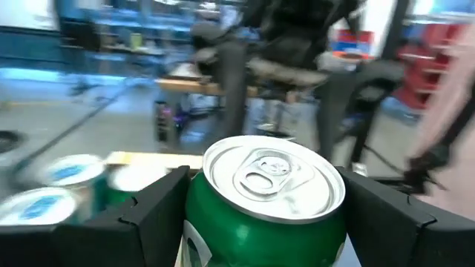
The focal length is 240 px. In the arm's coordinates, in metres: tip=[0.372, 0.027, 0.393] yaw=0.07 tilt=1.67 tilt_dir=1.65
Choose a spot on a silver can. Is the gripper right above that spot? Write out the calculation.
Silver can: at (271, 177)
Going straight down, the gripper lands at: (262, 177)
Offset right in the image ≈ 0.002 m
Offset up in the image ≈ -0.010 m
Image right, in the arm's axes = (cos(yaw), sin(yaw)) = (cos(0.07), sin(0.07)) = (0.998, 0.070)
Image up, in the arm's axes = (-sin(yaw), cos(yaw)) = (-0.070, 0.998)
Move = offset right · image right + offset up · image up = 0.002 · (0.998, 0.070) + (-0.010) · (-0.070, 0.998) = (0.003, -0.010) m
New position = tip + move = (0.372, 0.027) + (0.003, -0.010) = (0.375, 0.017) m
Distance to move = √(0.003² + (-0.010)²) = 0.010 m
Lined up (within 0.02 m)? 0.010 < 0.02, so yes
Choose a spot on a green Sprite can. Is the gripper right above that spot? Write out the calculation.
Green Sprite can: at (76, 173)
Going straight down, the gripper lands at: (262, 177)
Offset right in the image ≈ -0.152 m
Offset up in the image ≈ 0.094 m
Image right, in the arm's axes = (cos(yaw), sin(yaw)) = (cos(0.07), sin(0.07)) = (0.998, 0.070)
Image up, in the arm's axes = (-sin(yaw), cos(yaw)) = (-0.070, 0.998)
Move = offset right · image right + offset up · image up = -0.152 · (0.998, 0.070) + 0.094 · (-0.070, 0.998) = (-0.158, 0.083) m
New position = tip + move = (0.372, 0.027) + (-0.158, 0.083) = (0.214, 0.110) m
Distance to move = √((-0.158)² + 0.083²) = 0.178 m
Lined up (within 0.02 m)? 0.178 ≥ 0.02, so no
